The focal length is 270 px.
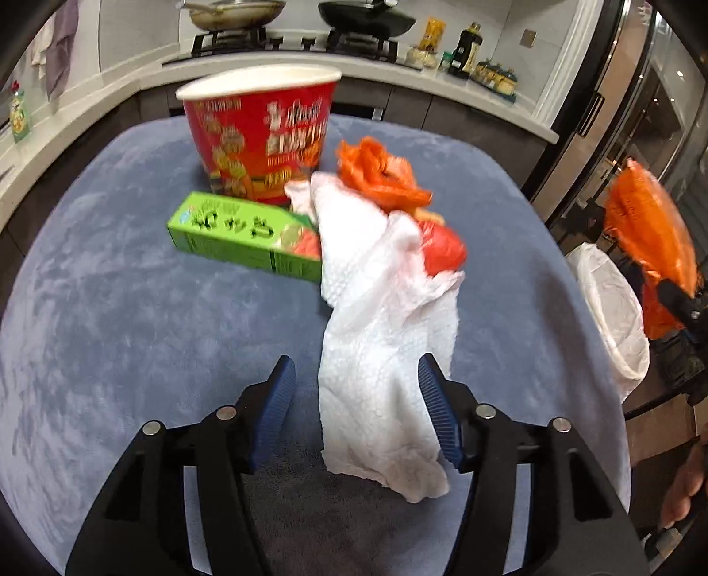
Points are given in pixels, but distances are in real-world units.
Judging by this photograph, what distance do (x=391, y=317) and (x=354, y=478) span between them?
9.7 centimetres

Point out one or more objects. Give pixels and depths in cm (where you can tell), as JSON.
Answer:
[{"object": "red wrapper", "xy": [443, 249], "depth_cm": 16.8}, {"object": "green wasabi box", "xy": [239, 234], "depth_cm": 16.5}, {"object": "white paper towel", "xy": [375, 354], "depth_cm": 15.7}, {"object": "blue-covered counter", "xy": [109, 311]}]

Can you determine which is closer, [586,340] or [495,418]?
[495,418]

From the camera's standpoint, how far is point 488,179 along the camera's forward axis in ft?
1.19

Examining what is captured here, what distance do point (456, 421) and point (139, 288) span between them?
0.21m

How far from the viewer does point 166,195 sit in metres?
0.21

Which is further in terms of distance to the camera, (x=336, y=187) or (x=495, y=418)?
(x=336, y=187)

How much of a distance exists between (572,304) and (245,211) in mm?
349

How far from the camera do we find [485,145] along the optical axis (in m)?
0.73

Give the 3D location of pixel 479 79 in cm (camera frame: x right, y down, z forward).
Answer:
(54.1, -89.8, 83.4)

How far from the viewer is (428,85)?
550mm

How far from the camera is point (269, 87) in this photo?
12.6 centimetres

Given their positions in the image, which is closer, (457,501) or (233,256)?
(457,501)

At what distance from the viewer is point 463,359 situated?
0.583 feet

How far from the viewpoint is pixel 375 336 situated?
0.16 metres

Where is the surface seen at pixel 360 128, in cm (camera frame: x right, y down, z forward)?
(0.9, -24.2, 36.6)

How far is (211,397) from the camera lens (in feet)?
0.42

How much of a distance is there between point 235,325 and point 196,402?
0.178 ft
